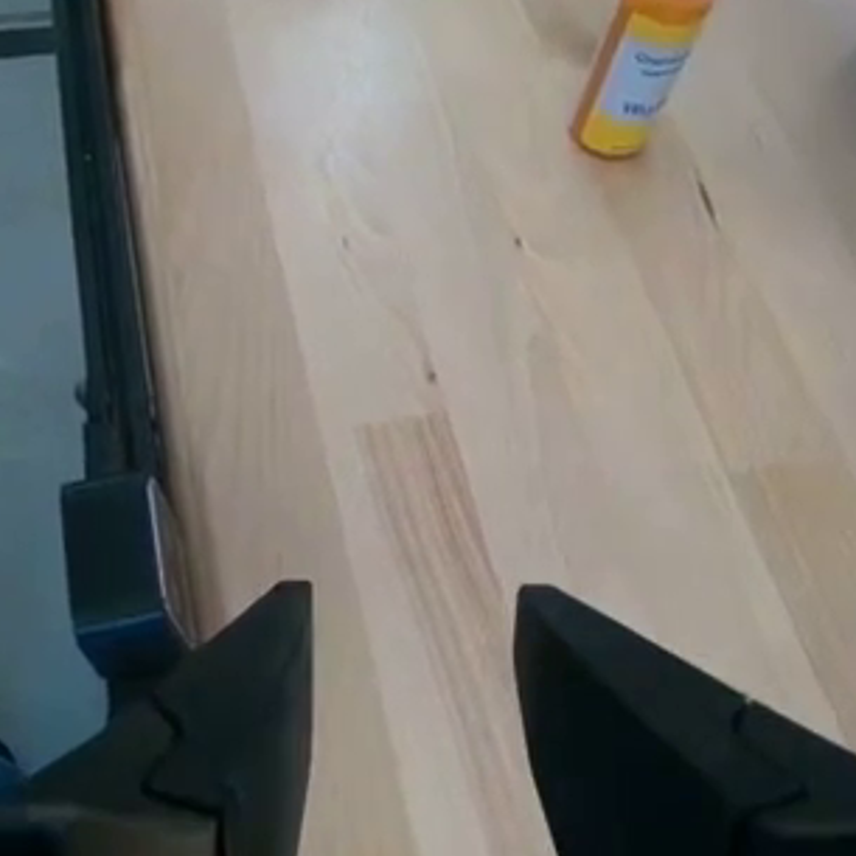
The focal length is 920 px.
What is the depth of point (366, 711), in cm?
28.2
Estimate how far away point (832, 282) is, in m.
0.370
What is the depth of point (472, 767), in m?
0.276
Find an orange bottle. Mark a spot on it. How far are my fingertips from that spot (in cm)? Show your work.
Where the fingertips would meet: pixel (425, 625), depth ≈ 10.9 cm
Orange bottle: pixel (669, 35), depth ≈ 33.8 cm
Ahead = object depth - fingertip depth = 33.8 - 10.9 = 22.9 cm
Right of the fingertips ≈ 11.3 cm
Down from the fingertips ≈ -18.0 cm
Straight-line distance = √(ahead² + right² + down²) = √(22.9² + 11.3² + (-18.0)²) = 31.2 cm
